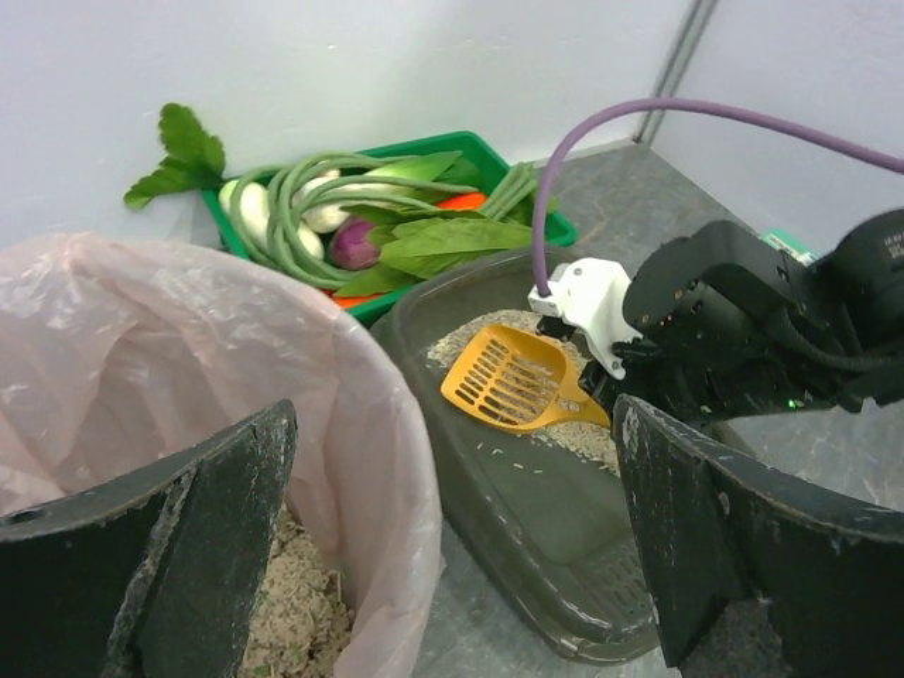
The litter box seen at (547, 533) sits 15 in from the gripper's fingertips.
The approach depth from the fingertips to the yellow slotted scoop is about 10 in.
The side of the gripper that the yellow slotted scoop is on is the right.
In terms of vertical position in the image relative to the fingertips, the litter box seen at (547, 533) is further down.
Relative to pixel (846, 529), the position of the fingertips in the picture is higher.
